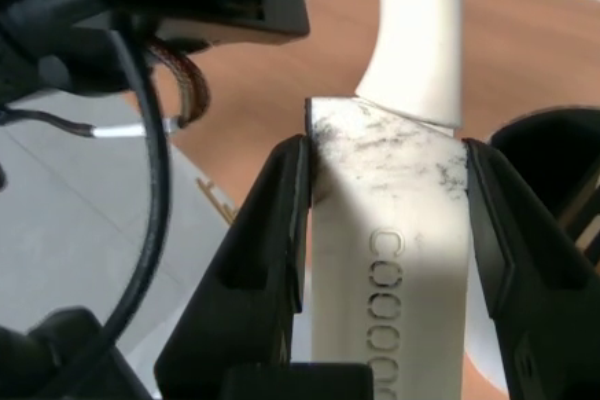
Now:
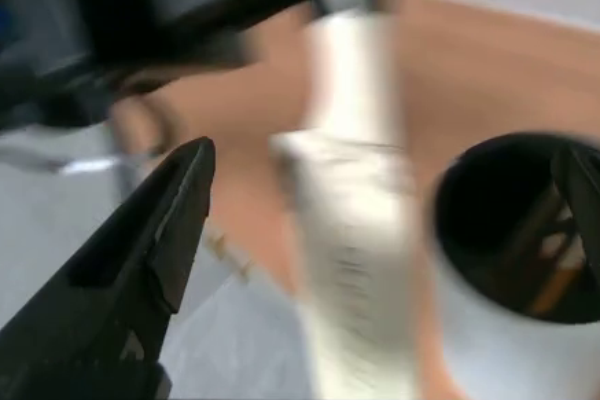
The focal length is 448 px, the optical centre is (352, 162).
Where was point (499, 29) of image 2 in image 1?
[529, 5]
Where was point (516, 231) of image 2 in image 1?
[561, 208]
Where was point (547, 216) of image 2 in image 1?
[593, 196]
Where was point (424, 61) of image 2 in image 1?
hidden
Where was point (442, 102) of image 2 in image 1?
[469, 79]
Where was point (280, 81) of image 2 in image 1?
[302, 54]
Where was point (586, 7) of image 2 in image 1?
out of view
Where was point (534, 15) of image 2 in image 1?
out of view
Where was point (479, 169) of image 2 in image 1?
[520, 144]
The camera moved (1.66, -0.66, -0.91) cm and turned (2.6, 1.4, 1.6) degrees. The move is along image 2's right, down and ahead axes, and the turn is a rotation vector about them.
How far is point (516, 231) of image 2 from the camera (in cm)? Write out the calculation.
Match in image 1: (561, 208)
Lens distortion: small
Corrected for the turn = (561, 208) rotated by (-2.6, -1.4, -1.6) degrees = (550, 222)
Disparity in x = 550 - 516 = 34 px
Pixels from centre = 550 - 352 = 198 px
Depth = (focal length * move right - pixels from centre * move ahead) / disparity = (448 * 1.66 - 198 * (-0.91)) / 34 = (743.68 - (-180.18)) / 34 = 923.86 / 34 = 27.2 cm
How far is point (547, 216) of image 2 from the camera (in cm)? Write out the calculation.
Match in image 1: (593, 196)
Lens distortion: small
Corrected for the turn = (593, 196) rotated by (-2.6, -1.4, -1.6) degrees = (581, 209)
Disparity in x = 581 - 547 = 34 px
Pixels from centre = 581 - 352 = 229 px
Depth = (focal length * move right - pixels from centre * move ahead) / disparity = (448 * 1.66 - 229 * (-0.91)) / 34 = (743.68 - (-208.39)) / 34 = 952.07 / 34 = 28.0 cm
